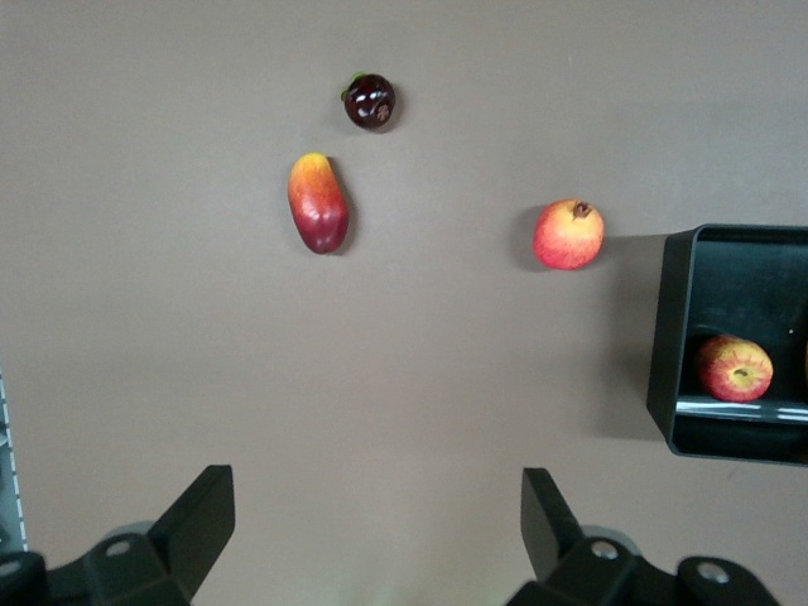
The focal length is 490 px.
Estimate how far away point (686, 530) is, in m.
0.623
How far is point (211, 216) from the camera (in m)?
0.654
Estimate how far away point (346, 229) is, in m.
0.608
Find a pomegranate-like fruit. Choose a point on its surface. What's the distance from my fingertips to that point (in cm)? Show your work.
Where the fingertips would meet: at (377, 493), depth ≈ 16.4 cm
Pomegranate-like fruit: at (568, 235), depth ≈ 52.1 cm
Forward = object depth − fingertip depth = 52.1 − 16.4 = 35.7 cm
Right of the fingertips ≈ 18.2 cm
Down from the fingertips ≈ -14.0 cm
Total distance = √(forward² + right² + down²) = √(35.7² + 18.2² + (-14.0)²) = 42.4 cm
